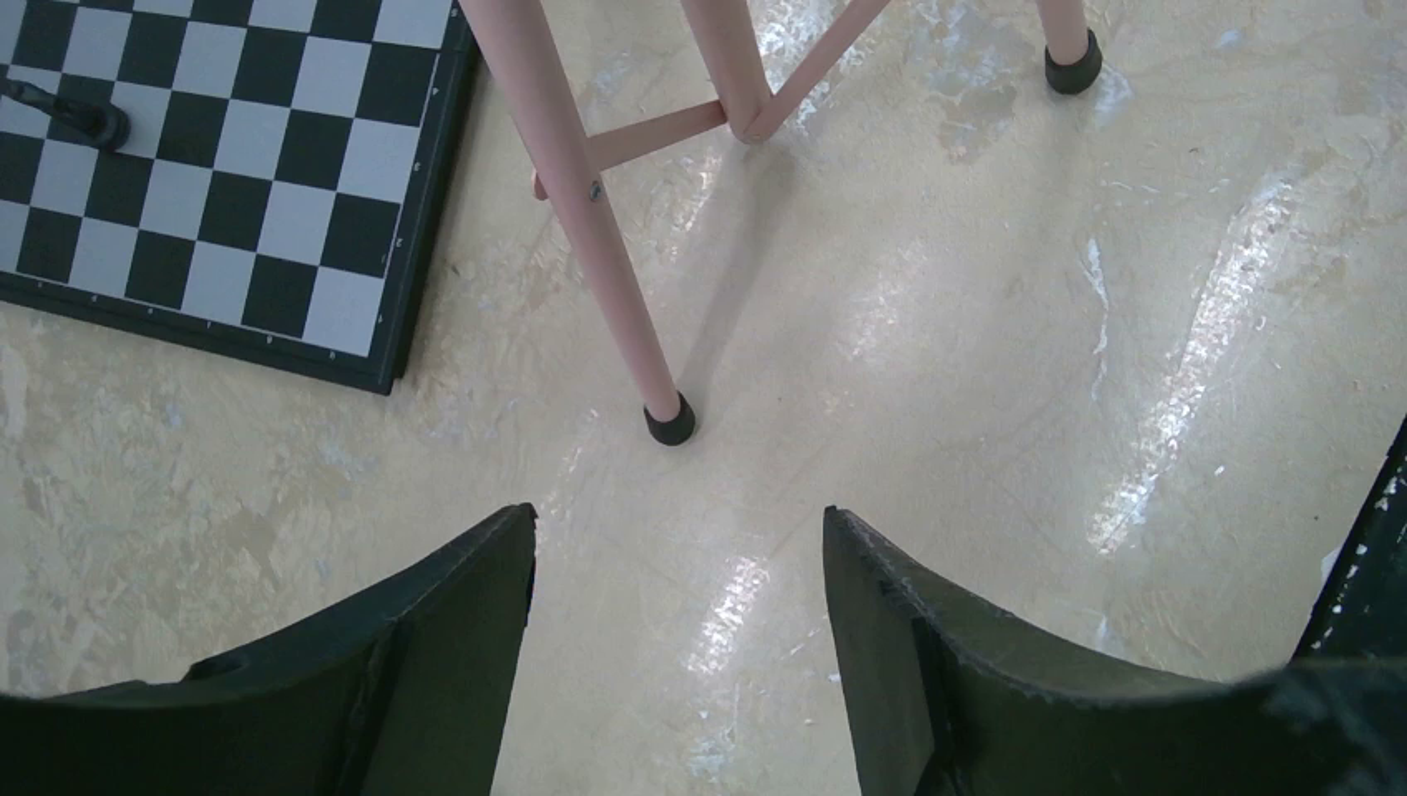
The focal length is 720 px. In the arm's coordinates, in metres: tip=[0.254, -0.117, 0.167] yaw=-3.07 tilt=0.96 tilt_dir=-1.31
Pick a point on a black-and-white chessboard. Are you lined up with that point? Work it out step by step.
Black-and-white chessboard: at (231, 239)
Going straight down, the gripper lands at: (783, 496)
Gap right in the image ~ -0.260 m
Gap up in the image ~ 0.119 m
Image right, in the arm's axes = (cos(yaw), sin(yaw)) = (cos(-3.07), sin(-3.07)) = (-0.997, -0.072)
Image up, in the arm's axes = (-sin(yaw), cos(yaw)) = (0.072, -0.997)
Move = gap right * image right + gap up * image up = -0.260 * (-0.997, -0.072) + 0.119 * (0.072, -0.997) = (0.268, -0.100) m
New position = tip + move = (0.254, -0.117) + (0.268, -0.100) = (0.522, -0.217) m
Distance to move = sqrt(0.268**2 + (-0.100)**2) = 0.286 m
Lined up (within 0.02 m)? 0.286 >= 0.02, so no
